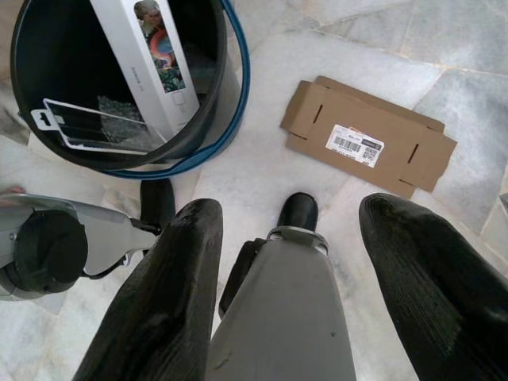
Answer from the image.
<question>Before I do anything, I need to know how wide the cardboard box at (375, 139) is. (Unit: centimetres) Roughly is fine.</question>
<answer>approximately 14cm</answer>
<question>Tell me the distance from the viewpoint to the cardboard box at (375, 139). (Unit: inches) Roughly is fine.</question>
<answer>approximately 23in</answer>
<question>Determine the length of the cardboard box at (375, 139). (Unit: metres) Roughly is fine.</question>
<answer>approximately 0.30m</answer>
